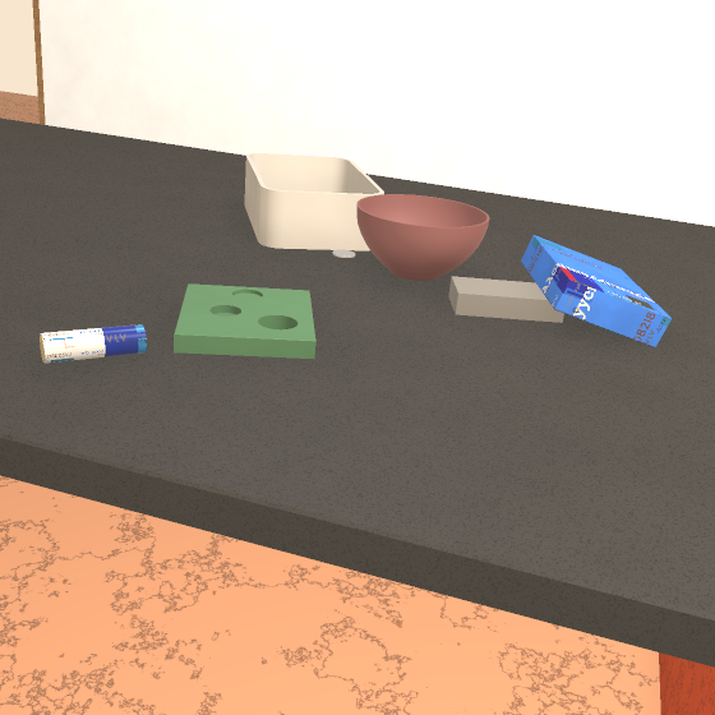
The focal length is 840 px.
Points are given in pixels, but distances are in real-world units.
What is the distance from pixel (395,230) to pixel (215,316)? 21 centimetres
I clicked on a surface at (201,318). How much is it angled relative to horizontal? 0 degrees
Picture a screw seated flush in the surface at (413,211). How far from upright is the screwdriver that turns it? 75 degrees
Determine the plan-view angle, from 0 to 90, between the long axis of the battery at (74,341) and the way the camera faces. 61 degrees
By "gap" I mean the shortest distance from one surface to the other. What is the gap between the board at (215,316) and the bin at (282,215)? 17 centimetres
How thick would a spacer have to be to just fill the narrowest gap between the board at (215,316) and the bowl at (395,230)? 10 centimetres
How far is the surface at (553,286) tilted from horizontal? 74 degrees
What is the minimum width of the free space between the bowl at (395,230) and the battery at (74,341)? 27 centimetres
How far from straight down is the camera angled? 67 degrees
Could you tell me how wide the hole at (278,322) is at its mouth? 3 centimetres
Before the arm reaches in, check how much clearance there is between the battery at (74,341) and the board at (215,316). 2 centimetres
